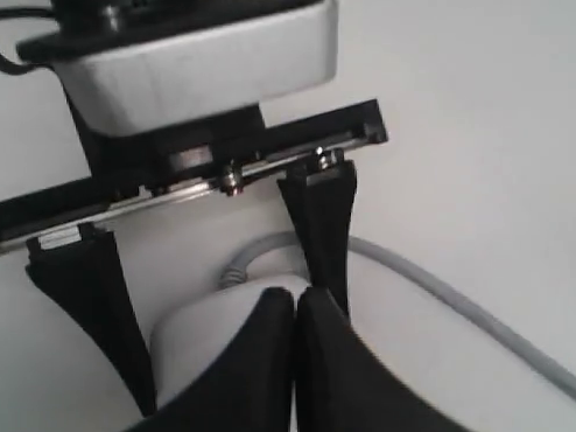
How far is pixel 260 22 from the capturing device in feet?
0.436

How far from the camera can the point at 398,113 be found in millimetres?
315

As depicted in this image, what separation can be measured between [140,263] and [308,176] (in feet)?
0.365

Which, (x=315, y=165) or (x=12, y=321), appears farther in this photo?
(x=12, y=321)

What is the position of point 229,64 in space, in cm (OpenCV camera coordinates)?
(-1.4, -3.6, 13.5)

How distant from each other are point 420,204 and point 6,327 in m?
0.204

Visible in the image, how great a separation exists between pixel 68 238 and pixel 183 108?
0.283ft

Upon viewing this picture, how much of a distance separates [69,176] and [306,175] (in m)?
0.159

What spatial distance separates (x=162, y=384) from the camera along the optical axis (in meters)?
0.225

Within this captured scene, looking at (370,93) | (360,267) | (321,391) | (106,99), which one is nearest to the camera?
(321,391)

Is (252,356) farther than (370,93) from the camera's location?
No

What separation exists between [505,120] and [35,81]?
0.903 feet

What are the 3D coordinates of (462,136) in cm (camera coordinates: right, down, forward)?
(9.2, -4.2, 30.3)

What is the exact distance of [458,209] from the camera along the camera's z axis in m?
0.280

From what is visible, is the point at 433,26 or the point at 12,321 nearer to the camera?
the point at 12,321

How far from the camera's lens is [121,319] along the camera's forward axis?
207mm

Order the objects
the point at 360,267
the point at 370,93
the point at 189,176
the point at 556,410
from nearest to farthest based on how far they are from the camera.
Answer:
1. the point at 189,176
2. the point at 556,410
3. the point at 360,267
4. the point at 370,93

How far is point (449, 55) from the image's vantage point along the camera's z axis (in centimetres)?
33.6

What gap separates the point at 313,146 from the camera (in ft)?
0.700

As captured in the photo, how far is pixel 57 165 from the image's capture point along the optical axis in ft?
1.034

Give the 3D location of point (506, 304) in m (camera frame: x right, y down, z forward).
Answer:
(0.095, 0.038, 0.252)

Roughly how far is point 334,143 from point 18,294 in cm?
17.1

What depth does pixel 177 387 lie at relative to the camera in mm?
222
